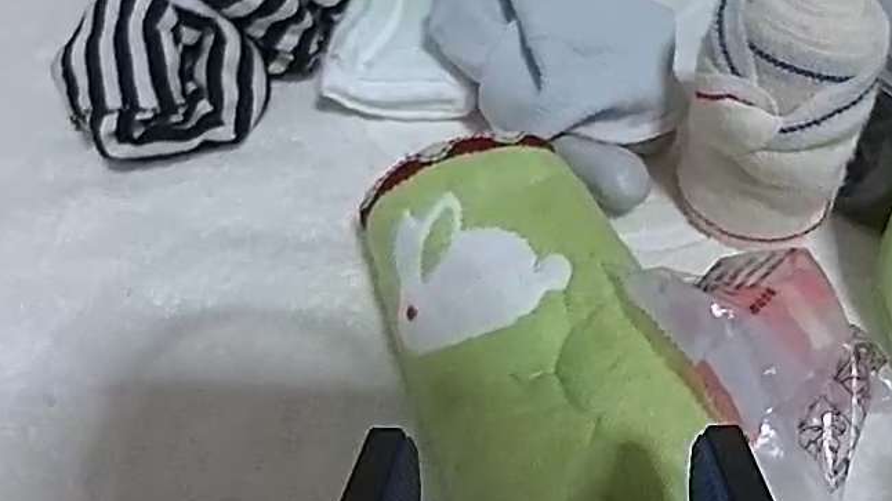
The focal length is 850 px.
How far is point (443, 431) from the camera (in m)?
0.172
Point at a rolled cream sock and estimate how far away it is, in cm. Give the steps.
Pixel: (779, 93)
Edge pixels: (692, 70), (861, 136)
Span in the image = sqrt((861 - 692)^2 + (136 - 70)^2) = 181 px
True span ≈ 4.5 cm
Distance = focal length * true span / span in the image = 850 * 4.5 / 181 = 21.1 cm
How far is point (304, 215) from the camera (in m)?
0.230
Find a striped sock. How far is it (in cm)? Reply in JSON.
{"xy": [166, 64], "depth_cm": 22.1}
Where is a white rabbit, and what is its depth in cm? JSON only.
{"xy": [482, 282], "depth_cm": 18.3}
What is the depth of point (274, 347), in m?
0.199
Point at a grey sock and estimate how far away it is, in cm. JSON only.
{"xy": [551, 53], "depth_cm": 22.3}
